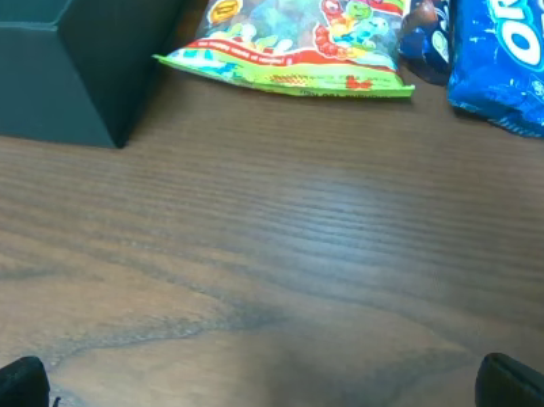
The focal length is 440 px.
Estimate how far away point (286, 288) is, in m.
0.202
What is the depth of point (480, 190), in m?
0.221
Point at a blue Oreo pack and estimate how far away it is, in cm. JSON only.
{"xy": [498, 82], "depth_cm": 21.8}
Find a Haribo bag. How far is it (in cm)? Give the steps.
Pixel: (293, 41)
Endpoints: (191, 42), (396, 42)
Span in the image = 396 - 191 = 205 px
Physical span ~ 12.0 cm
Depth = focal length * physical span / span in the image = 440 * 12.0 / 205 = 25.8 cm
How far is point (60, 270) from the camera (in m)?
0.214
